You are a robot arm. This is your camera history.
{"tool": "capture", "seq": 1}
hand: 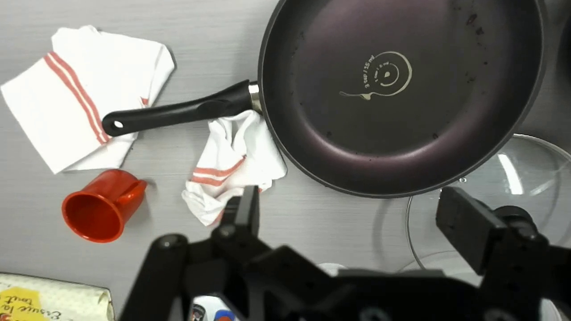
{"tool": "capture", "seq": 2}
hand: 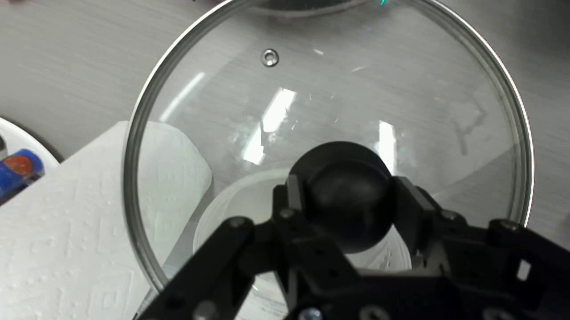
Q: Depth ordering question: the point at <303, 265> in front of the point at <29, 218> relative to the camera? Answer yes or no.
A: yes
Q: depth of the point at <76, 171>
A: Depth: 33.8 cm.
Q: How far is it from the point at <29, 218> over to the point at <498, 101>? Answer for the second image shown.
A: About 37.1 cm.
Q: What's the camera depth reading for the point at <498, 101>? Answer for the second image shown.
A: Somewhere near 21.0 cm.
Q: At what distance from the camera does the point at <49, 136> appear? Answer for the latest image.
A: Maybe 47.9 cm.
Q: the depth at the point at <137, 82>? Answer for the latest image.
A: It's 40.2 cm away.
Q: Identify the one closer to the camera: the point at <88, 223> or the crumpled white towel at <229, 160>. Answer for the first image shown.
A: The crumpled white towel at <229, 160> is closest.
